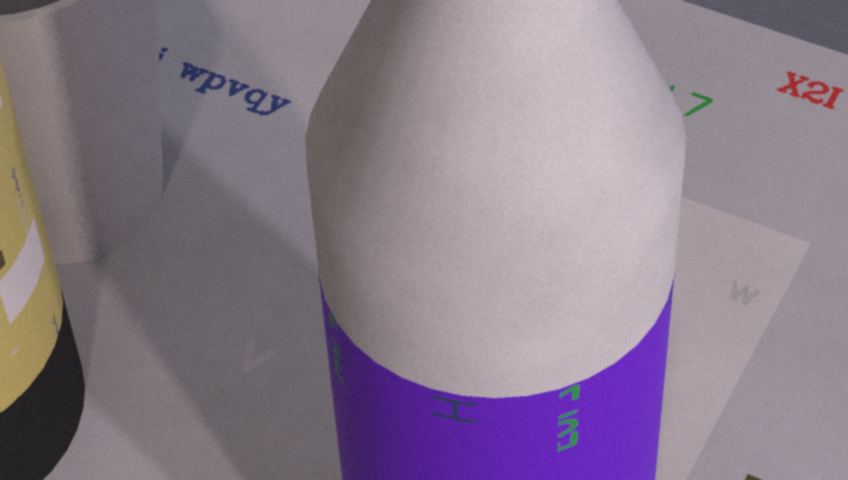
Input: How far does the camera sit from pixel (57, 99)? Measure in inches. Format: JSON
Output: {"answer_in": 22.7}
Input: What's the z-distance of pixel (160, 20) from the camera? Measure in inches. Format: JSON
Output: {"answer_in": 27.9}
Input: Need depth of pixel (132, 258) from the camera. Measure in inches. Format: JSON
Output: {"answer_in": 25.3}
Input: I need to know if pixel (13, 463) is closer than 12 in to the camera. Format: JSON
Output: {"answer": false}
